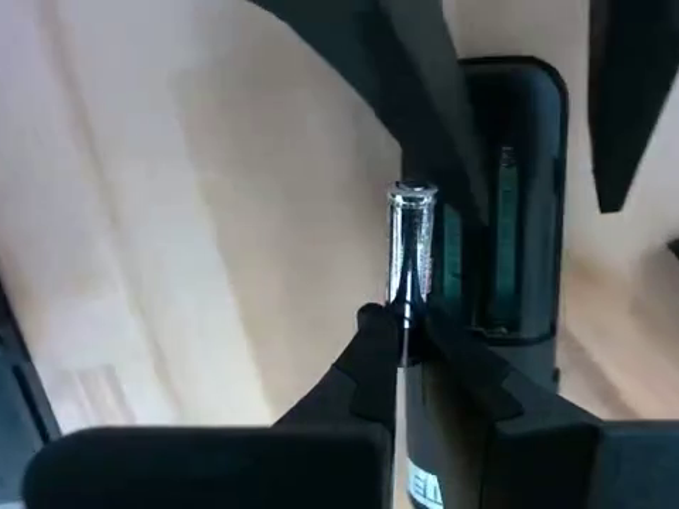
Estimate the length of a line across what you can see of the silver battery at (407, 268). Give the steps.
Real size ≈ 2.9 cm
Edges: (404, 321), (413, 183)
Size in the image = √((413 - 404)² + (321 - 183)²) = 138 px
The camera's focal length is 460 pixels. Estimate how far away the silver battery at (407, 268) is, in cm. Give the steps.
Distance = focal length × real size / size in the image = 460 × 2.9 / 138 = 9.7 cm
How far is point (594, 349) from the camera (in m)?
0.13
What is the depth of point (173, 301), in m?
0.17
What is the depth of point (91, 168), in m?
0.17
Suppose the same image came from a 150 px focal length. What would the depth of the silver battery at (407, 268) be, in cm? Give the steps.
Distance = focal length × real size / size in the image = 150 × 2.9 / 138 = 3.2 cm
